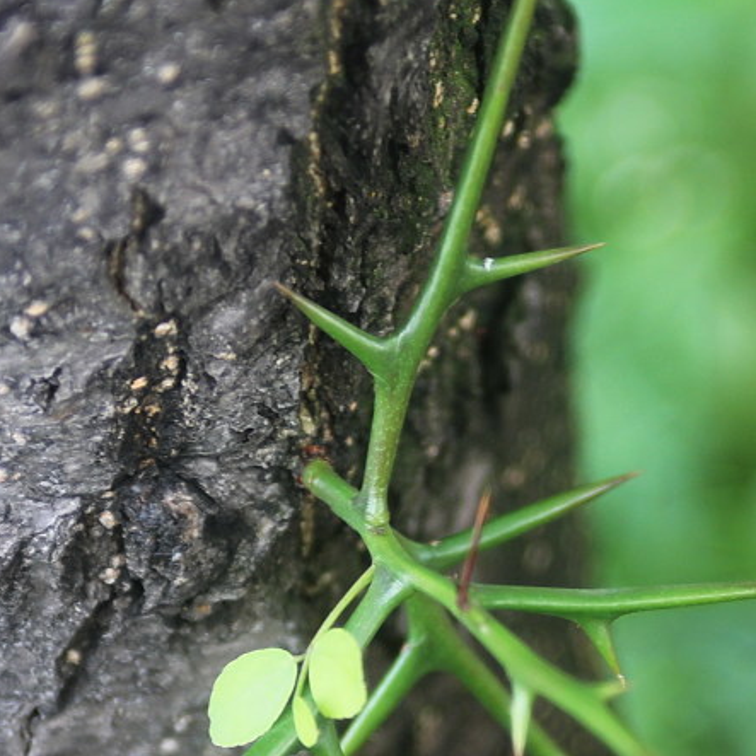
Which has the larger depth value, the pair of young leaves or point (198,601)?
point (198,601)

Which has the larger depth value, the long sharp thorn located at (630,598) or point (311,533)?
point (311,533)

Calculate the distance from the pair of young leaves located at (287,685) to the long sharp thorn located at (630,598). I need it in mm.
39

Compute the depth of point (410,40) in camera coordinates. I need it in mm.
186

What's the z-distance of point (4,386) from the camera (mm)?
185

